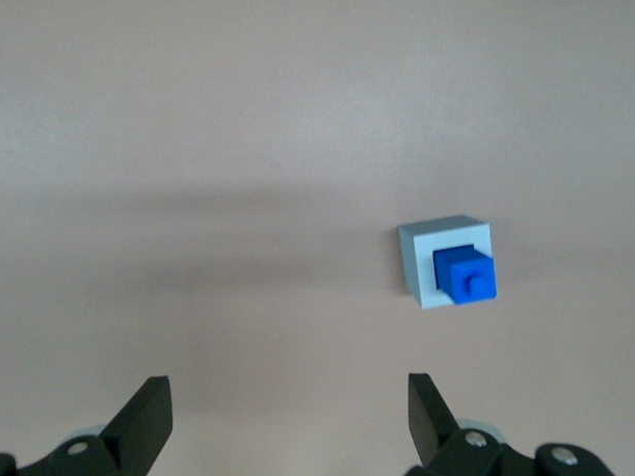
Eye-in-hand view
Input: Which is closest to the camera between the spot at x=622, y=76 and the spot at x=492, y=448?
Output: spot at x=492, y=448
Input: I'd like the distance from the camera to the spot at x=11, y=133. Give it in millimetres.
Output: 507
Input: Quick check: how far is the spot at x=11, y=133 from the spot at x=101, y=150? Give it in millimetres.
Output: 113
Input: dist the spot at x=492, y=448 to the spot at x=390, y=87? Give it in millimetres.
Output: 487
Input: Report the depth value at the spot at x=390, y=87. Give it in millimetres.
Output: 512
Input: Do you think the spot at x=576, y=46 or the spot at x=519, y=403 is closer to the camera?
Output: spot at x=576, y=46
